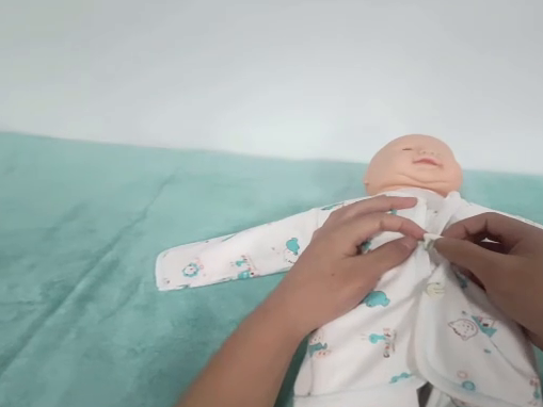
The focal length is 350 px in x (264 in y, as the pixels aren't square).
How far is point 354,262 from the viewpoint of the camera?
0.219 metres

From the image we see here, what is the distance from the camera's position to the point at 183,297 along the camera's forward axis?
353 mm

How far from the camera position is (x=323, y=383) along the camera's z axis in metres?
0.210

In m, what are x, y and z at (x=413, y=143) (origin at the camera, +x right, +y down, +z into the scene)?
(0.145, -0.084, 0.346)

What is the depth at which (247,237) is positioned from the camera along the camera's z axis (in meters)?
0.354

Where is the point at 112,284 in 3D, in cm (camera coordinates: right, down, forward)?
(-15.0, 10.6, 37.3)

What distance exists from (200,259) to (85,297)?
0.374ft

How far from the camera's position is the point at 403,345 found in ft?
0.640

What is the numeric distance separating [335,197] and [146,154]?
32.0 cm

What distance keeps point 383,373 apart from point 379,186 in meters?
0.228

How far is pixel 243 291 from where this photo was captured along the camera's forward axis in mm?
354

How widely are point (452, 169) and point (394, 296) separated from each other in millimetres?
186

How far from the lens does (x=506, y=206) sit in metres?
0.385

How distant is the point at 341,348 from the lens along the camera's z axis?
21.6 centimetres

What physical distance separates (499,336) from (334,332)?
10.7cm

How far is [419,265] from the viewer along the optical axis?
0.740 ft

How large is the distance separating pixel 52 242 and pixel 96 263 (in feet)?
0.216

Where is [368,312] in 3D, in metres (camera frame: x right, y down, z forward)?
(0.064, 0.098, 0.222)

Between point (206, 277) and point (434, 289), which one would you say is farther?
point (206, 277)
